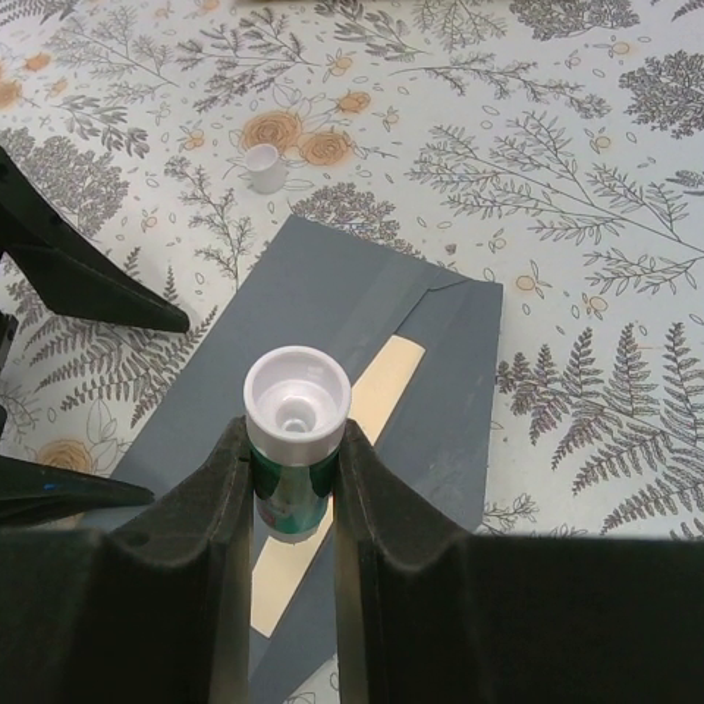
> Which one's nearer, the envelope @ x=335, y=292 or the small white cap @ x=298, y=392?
The small white cap.
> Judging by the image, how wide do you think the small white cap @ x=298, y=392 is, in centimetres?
1.9 cm.
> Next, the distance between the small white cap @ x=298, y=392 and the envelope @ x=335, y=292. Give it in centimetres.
19.7 cm.
